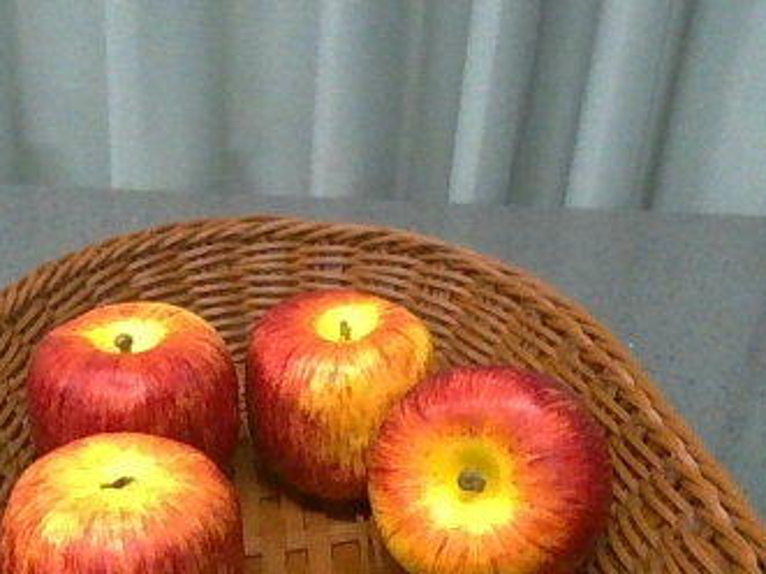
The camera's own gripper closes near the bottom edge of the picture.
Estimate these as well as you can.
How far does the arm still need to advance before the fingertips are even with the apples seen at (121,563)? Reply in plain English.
Looking down the gripper's axis, the fingertips are behind the apples seen at (121,563) by 3.7 inches.
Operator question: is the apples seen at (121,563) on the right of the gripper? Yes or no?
No
